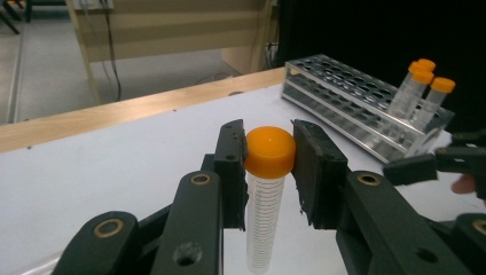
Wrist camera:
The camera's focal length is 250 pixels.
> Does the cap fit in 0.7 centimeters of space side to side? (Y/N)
N
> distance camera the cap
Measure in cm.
9.1
